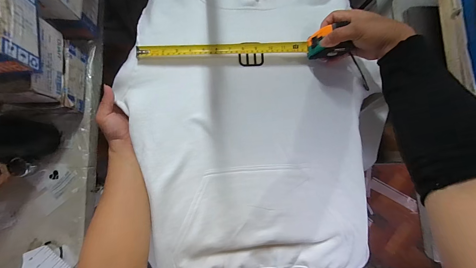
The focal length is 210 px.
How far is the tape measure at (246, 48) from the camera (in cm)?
38.6
